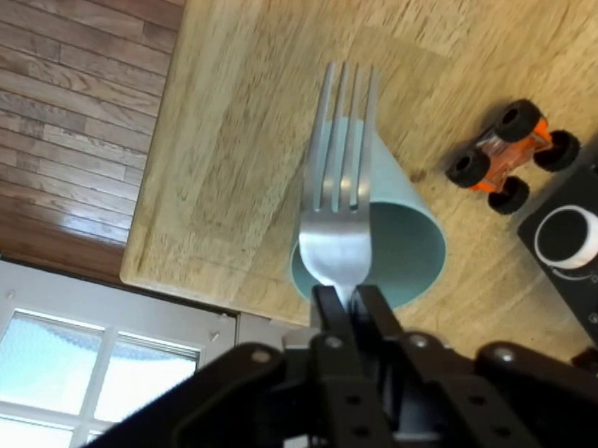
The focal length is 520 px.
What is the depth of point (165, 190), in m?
0.425
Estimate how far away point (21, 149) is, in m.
1.479
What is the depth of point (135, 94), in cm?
135.9
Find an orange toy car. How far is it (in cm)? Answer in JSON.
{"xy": [519, 138], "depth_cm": 33.6}
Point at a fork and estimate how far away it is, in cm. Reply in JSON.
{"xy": [334, 223], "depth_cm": 19.2}
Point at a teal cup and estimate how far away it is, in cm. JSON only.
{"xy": [407, 233], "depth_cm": 32.6}
